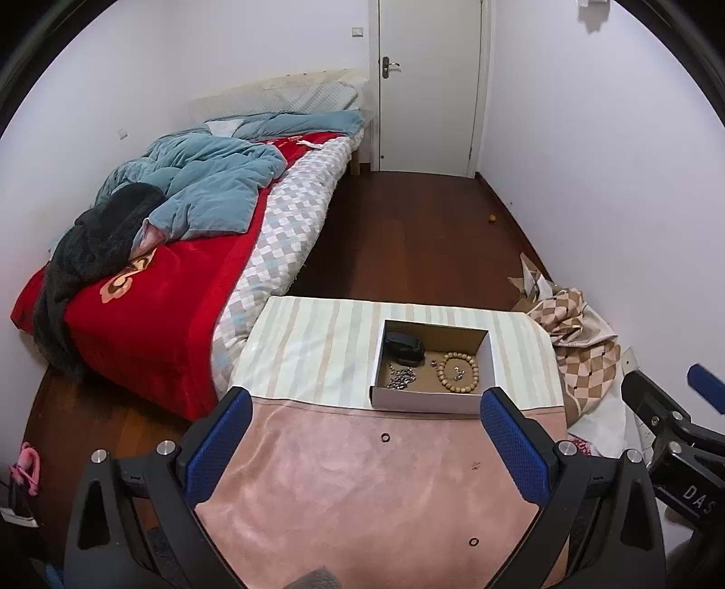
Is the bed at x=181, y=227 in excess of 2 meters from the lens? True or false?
false

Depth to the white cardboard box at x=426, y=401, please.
0.368 meters

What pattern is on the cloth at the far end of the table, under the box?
Pale stripes

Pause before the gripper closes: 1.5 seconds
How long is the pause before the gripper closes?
The pause before the gripper closes is 1.5 seconds.

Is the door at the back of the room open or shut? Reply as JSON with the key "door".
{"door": "shut"}

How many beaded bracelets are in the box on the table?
One

